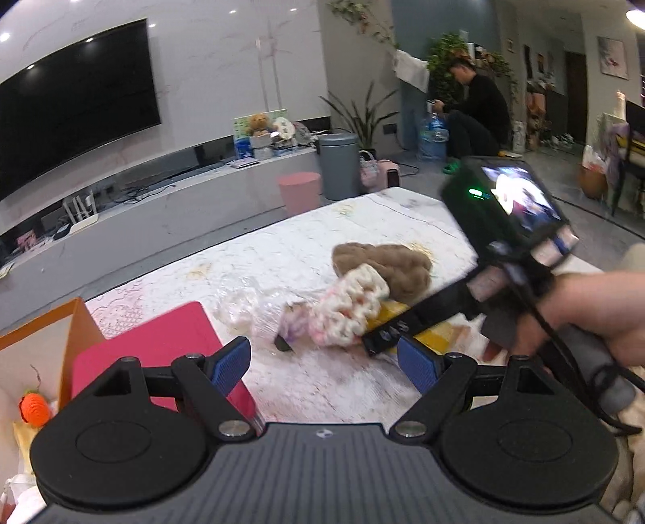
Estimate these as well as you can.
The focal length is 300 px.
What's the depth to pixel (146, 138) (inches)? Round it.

55 inches

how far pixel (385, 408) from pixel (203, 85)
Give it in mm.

1883 millimeters

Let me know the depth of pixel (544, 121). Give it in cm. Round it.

325 centimeters

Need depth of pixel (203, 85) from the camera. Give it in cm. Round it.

145 centimeters

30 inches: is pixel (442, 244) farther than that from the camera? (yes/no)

no

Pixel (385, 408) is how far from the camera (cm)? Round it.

23 centimeters

